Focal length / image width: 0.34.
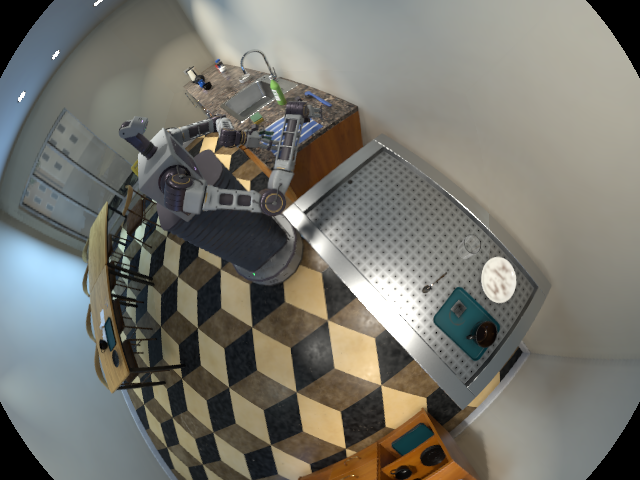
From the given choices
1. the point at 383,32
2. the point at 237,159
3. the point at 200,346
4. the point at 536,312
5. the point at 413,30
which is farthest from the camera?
the point at 237,159

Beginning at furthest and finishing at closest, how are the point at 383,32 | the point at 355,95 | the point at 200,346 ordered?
the point at 200,346 → the point at 355,95 → the point at 383,32

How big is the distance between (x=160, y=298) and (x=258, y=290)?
142.4 centimetres

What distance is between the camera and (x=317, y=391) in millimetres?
1386

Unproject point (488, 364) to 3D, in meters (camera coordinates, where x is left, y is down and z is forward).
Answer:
(-0.669, 0.494, 0.570)

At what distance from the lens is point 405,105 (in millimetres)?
784

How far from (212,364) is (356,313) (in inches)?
56.56

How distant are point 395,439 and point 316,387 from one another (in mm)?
762

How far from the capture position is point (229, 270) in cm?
192.6

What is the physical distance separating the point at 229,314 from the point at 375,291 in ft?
4.932

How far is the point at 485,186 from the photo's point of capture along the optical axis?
721 millimetres

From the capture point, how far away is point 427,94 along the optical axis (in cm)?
63.9

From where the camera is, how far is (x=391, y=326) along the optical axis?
734mm

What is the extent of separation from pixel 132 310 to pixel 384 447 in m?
3.333

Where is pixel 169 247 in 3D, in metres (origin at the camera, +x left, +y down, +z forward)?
(1.887, 0.094, 2.254)

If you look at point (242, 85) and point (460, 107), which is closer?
point (460, 107)

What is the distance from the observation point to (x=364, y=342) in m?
1.454

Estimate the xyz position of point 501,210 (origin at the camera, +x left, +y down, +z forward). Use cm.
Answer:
(-80.2, -13.0, 71.2)

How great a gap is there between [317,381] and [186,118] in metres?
3.926

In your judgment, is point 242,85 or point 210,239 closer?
point 210,239

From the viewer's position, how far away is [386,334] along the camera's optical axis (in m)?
1.438

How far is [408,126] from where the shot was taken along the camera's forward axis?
2.882 ft

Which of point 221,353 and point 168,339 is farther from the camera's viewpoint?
point 168,339
